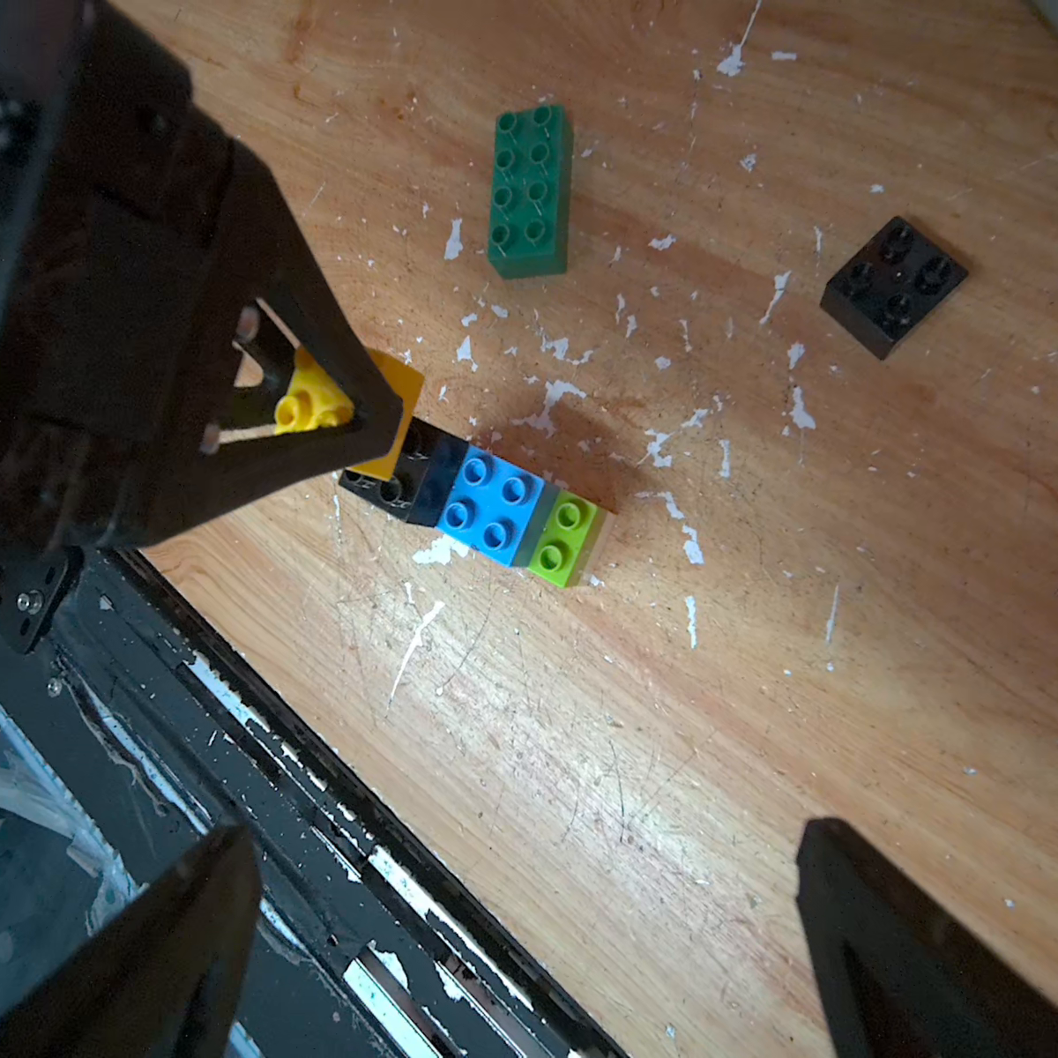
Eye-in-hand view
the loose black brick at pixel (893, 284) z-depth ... 209 mm
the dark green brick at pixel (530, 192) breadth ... 35 mm
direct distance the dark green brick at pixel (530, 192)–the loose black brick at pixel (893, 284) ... 146 mm
